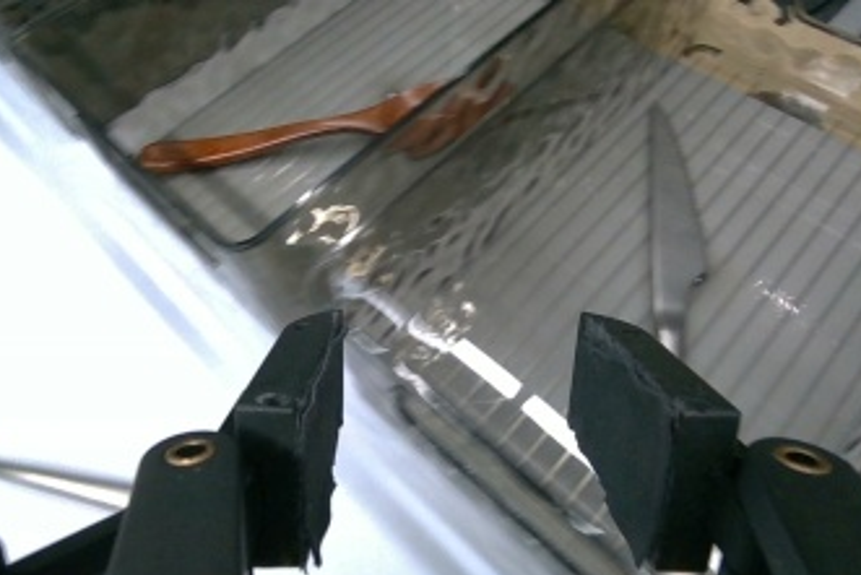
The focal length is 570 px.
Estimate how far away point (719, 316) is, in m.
0.221
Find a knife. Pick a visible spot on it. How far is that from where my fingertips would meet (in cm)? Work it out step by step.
Where the fingertips would meet: at (447, 345), depth ~ 11.2 cm
Knife: at (672, 212), depth ~ 24.7 cm
Forward = object depth - fingertip depth = 24.7 - 11.2 = 13.5 cm
Right of the fingertips ~ 10.9 cm
Down from the fingertips ~ -5.0 cm
Total distance = sqrt(forward**2 + right**2 + down**2) = sqrt(13.5**2 + 10.9**2 + (-5.0)**2) = 18.1 cm
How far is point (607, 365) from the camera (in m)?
0.088
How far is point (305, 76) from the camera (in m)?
0.307
